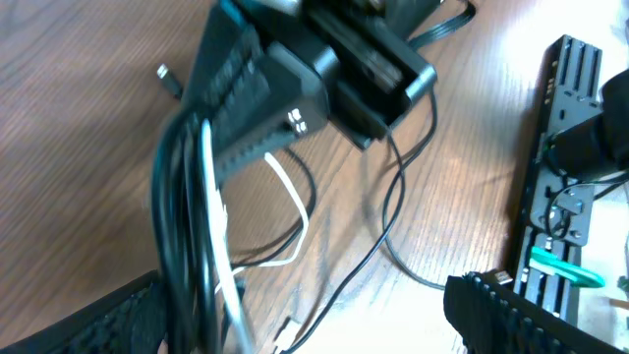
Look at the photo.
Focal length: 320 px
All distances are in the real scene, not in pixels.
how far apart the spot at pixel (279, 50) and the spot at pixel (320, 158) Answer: approximately 26.3 cm
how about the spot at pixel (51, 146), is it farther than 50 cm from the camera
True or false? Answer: false
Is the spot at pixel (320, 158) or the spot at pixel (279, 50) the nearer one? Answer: the spot at pixel (279, 50)
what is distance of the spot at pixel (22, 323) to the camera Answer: approximately 28.1 cm
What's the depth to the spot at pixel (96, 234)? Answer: approximately 31.1 cm
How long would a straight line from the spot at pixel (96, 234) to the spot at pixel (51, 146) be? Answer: approximately 11.1 cm
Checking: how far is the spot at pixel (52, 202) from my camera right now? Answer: approximately 31.5 cm
